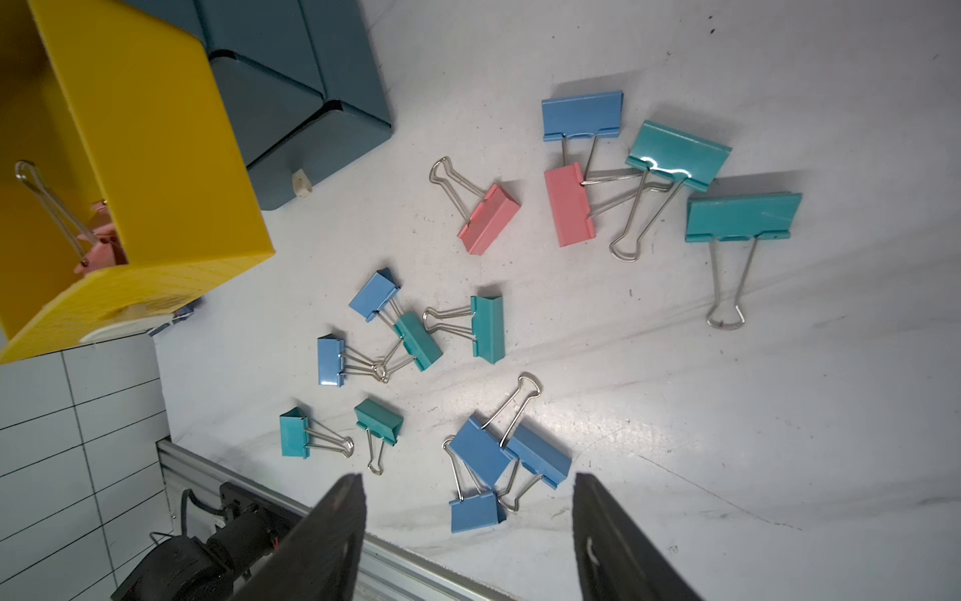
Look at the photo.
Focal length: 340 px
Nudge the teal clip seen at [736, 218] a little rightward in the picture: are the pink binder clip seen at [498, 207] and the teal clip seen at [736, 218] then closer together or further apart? further apart
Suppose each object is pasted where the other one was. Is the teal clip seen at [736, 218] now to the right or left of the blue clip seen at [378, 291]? left
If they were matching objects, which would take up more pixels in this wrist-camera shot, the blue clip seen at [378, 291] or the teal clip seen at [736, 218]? the teal clip
